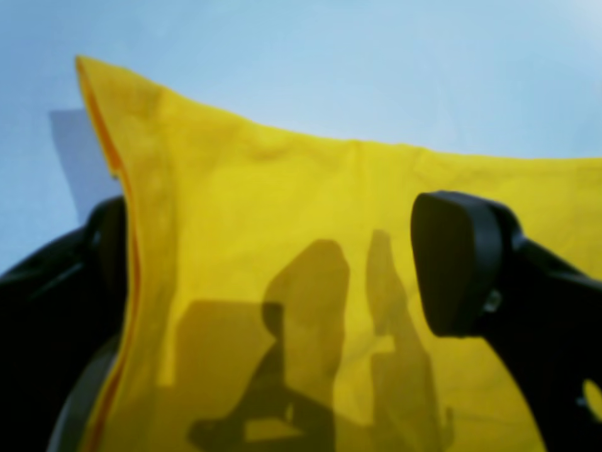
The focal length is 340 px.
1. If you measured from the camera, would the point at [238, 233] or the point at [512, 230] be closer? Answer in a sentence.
Of the point at [238, 233] and the point at [512, 230], the shallower in depth is the point at [512, 230].
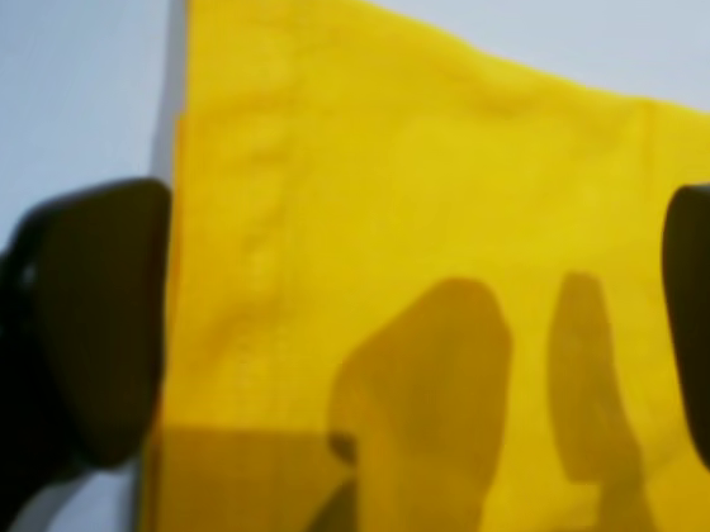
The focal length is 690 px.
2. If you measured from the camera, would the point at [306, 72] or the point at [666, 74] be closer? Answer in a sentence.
Of the point at [306, 72] and the point at [666, 74], the shallower in depth is the point at [306, 72].
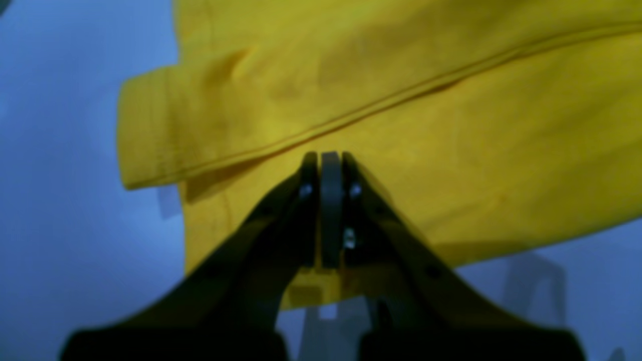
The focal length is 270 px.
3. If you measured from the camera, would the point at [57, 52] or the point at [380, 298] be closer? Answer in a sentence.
Of the point at [57, 52] and the point at [380, 298], the shallower in depth is the point at [380, 298].
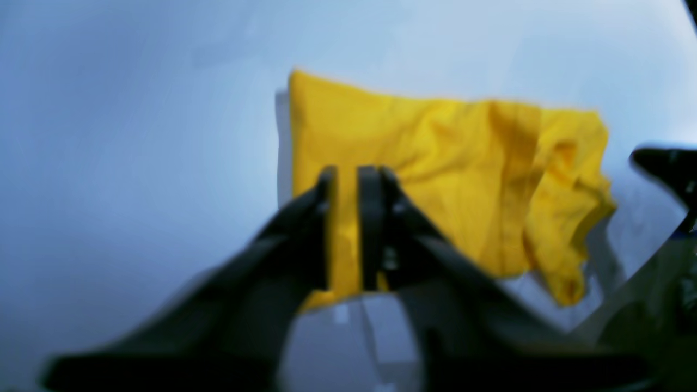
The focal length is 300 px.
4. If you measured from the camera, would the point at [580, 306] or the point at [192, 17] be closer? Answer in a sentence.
Of the point at [580, 306] and the point at [192, 17], the shallower in depth is the point at [192, 17].
